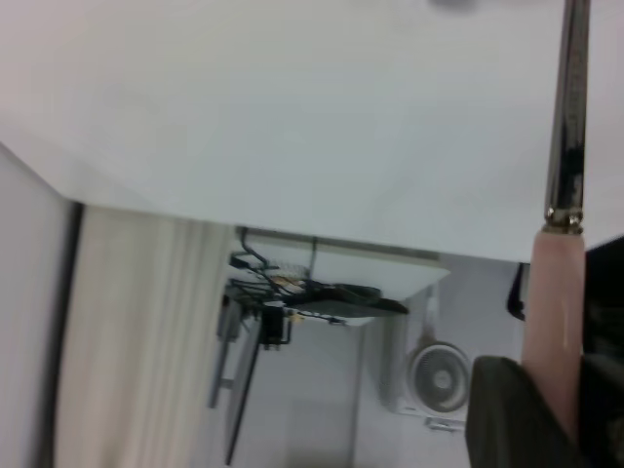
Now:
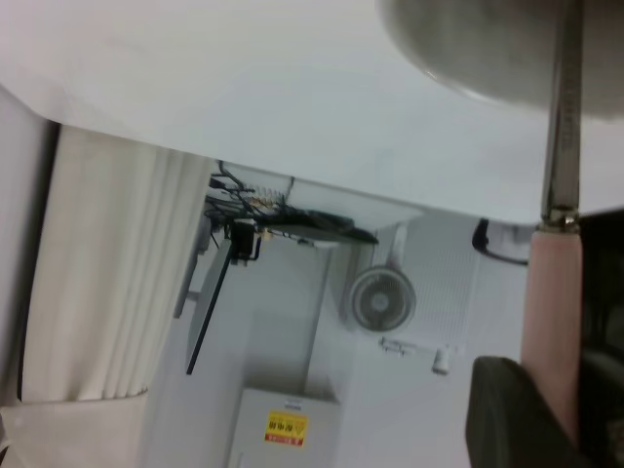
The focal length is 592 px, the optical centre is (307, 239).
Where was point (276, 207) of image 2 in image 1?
[302, 283]
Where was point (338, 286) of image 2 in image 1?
[375, 365]
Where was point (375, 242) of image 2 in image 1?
[406, 312]
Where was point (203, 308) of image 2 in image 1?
[236, 395]
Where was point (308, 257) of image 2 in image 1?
[341, 337]
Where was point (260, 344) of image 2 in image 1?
[301, 434]
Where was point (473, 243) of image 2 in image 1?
[507, 308]
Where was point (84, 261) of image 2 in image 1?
[110, 339]
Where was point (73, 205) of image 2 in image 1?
[97, 283]
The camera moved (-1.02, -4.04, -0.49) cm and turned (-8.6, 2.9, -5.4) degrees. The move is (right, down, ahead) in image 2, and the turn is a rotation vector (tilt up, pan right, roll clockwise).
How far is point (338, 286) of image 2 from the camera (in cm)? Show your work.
In image 1: (375, 365)
Lens distortion: small
Corrected for the turn = (375, 365) rotated by (8.6, -2.9, 5.4) degrees = (336, 278)
Shift in y = 278 − 286 = -8 px, too small to triangulate
Depth by eye ≈ 303.9 cm
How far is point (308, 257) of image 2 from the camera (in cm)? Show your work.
In image 1: (341, 337)
Lens distortion: small
Corrected for the turn = (341, 337) rotated by (8.6, -2.9, 5.4) degrees = (306, 249)
Shift in y = 249 − 257 = -8 px, too small to triangulate
Depth by eye ≈ 301.0 cm
